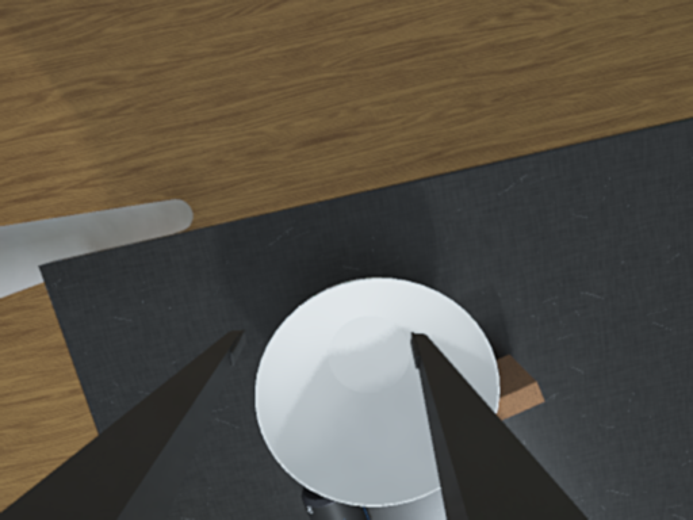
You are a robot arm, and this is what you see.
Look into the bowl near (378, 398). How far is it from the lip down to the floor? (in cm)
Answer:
8.9
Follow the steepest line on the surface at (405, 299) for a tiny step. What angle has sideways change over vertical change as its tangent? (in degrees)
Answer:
37
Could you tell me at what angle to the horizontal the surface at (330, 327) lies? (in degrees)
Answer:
44
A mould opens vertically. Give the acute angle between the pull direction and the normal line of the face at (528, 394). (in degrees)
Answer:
1
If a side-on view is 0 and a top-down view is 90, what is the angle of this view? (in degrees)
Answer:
79
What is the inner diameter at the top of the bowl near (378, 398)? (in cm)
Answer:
19.3
